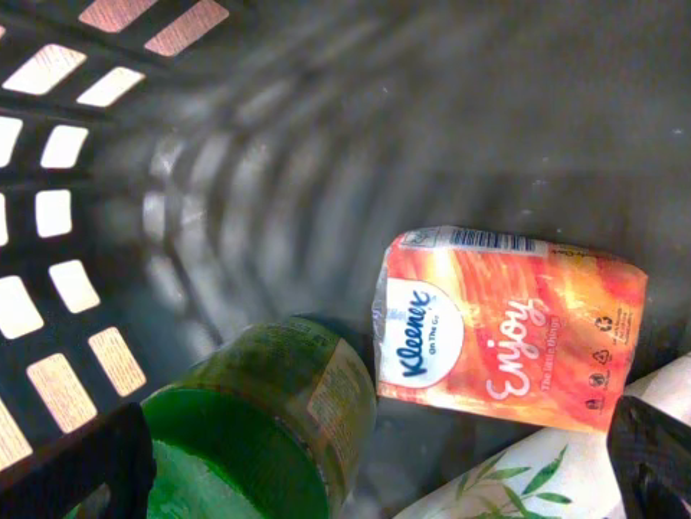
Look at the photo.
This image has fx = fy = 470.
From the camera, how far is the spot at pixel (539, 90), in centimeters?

14 cm.

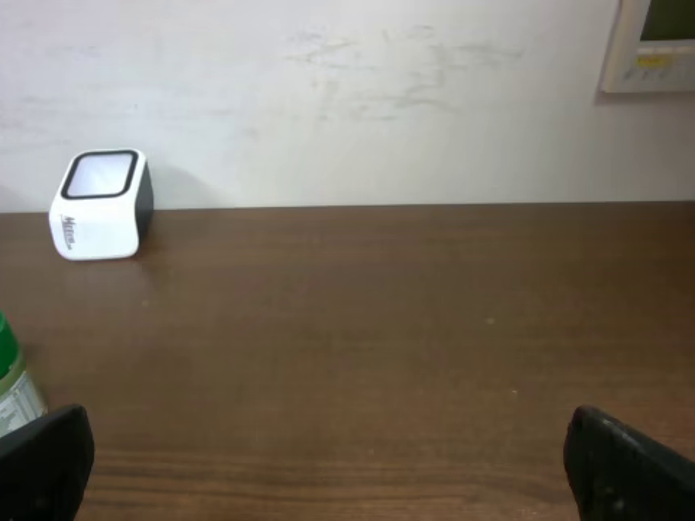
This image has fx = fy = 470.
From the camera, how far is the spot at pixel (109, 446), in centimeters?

29 cm.

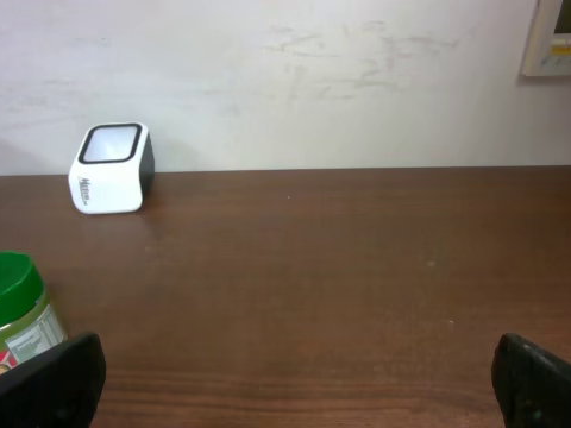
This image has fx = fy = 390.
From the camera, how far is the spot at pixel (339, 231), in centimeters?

46 cm.

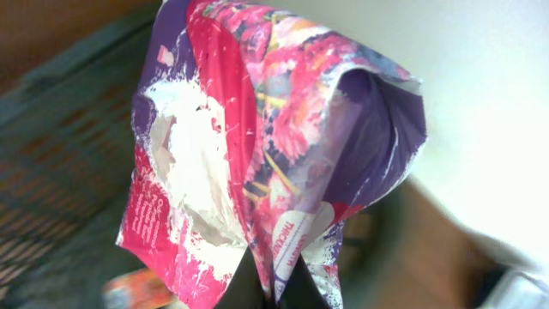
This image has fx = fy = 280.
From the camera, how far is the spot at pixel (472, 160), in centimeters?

46 cm.

